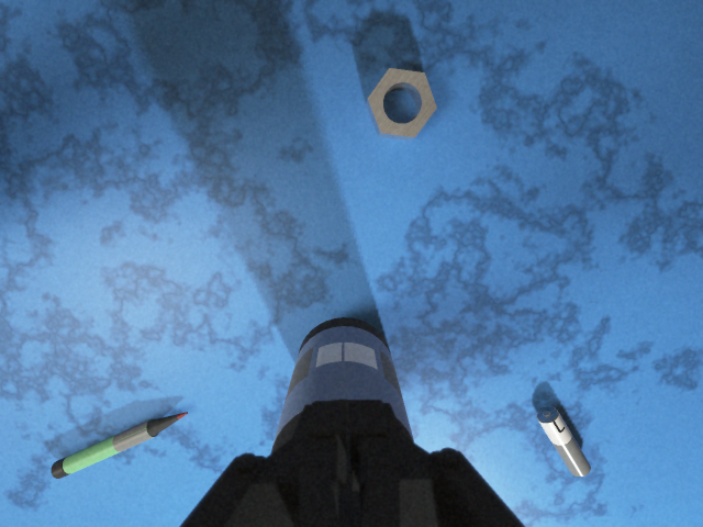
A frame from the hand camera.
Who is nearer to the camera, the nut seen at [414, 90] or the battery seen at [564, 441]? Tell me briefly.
The nut is nearer the lens.
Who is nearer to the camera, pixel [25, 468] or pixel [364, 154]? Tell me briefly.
Pixel [364, 154] is nearer the lens.
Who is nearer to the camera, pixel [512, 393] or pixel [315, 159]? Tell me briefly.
Pixel [315, 159] is nearer the lens.
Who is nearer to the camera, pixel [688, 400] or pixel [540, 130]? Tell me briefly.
Pixel [540, 130] is nearer the lens.
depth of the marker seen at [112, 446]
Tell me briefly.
About 9.5 inches from the camera.
